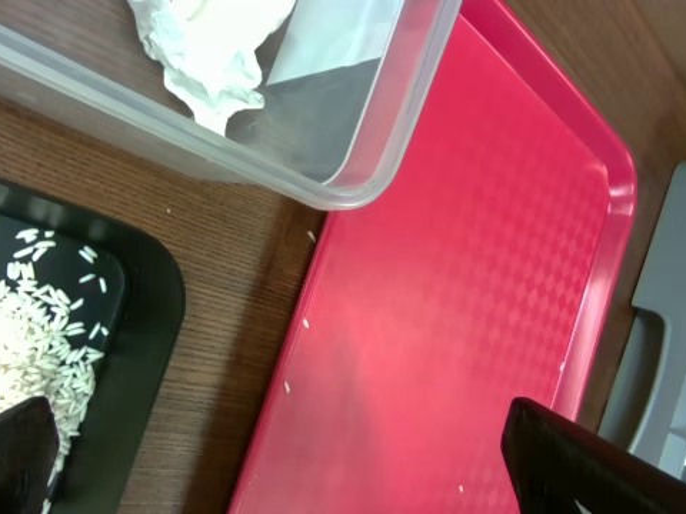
How far is the fingertip position from the black tray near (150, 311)? Measure in inches. -> 4
